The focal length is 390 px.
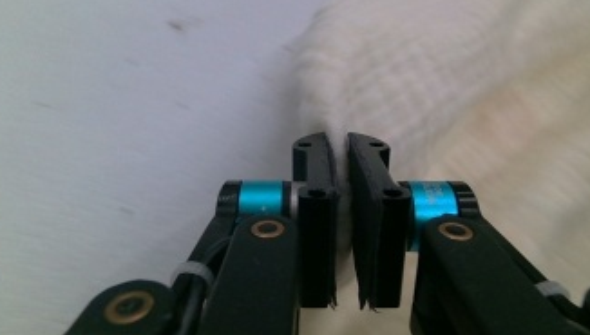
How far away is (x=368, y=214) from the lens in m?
0.081

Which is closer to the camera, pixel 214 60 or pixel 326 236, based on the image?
pixel 326 236

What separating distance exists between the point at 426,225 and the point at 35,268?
12.3 centimetres

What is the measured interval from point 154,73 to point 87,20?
41 mm

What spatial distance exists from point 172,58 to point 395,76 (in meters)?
0.092

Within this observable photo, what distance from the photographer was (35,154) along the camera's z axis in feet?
0.466

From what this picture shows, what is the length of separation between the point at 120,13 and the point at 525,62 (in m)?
0.190

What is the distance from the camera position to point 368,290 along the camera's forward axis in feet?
0.269

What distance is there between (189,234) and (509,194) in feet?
0.400

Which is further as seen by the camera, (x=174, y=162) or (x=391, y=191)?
(x=174, y=162)

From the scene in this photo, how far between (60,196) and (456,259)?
0.131 m

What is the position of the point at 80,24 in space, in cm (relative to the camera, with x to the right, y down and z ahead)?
(-9.2, -6.1, 16.6)

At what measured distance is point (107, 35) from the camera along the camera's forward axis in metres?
0.165

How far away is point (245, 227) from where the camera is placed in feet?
0.232

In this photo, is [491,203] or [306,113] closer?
[306,113]

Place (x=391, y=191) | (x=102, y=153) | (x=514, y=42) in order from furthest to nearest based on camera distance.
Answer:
(x=514, y=42)
(x=102, y=153)
(x=391, y=191)

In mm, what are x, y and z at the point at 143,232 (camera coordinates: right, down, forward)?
(-52, 22, 136)

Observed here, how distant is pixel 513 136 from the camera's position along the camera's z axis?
16.8 centimetres

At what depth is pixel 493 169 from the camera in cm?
15.9

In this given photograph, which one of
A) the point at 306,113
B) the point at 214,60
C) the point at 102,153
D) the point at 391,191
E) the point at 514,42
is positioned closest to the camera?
the point at 391,191

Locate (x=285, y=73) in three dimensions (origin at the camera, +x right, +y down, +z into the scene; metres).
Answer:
(-0.004, -0.041, 0.168)

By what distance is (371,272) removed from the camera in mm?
80

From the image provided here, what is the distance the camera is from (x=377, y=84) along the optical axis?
14.4 cm
